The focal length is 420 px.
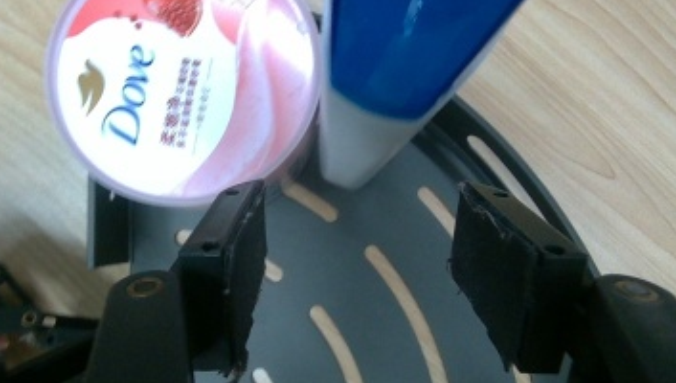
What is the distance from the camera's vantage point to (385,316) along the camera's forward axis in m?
0.205

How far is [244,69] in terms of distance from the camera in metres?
0.142

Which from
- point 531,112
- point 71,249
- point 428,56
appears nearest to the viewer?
point 428,56

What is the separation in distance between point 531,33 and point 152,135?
0.657 feet

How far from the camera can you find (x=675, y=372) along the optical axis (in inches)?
2.06

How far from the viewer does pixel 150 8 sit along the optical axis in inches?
5.62

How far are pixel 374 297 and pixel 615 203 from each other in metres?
0.134

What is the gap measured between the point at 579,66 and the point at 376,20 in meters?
0.209

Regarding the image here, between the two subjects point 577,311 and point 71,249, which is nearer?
point 577,311

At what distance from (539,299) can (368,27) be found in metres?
0.054

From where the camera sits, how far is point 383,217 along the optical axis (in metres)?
0.211

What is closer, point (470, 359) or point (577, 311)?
point (577, 311)

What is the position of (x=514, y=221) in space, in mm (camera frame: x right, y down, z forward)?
(34, 6, 83)

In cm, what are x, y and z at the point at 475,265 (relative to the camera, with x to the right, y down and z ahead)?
(3.1, 1.6, 9.4)

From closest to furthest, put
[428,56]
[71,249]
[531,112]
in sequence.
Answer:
1. [428,56]
2. [71,249]
3. [531,112]

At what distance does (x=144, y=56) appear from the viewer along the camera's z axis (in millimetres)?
141

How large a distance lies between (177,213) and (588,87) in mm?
224

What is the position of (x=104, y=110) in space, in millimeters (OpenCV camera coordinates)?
(-80, -28, 138)

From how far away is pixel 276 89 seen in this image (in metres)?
0.142

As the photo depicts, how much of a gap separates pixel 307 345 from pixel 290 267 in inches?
1.53

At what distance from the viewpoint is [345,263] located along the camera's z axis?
20.7 centimetres

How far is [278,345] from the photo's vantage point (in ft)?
0.659

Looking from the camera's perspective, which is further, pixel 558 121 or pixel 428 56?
pixel 558 121
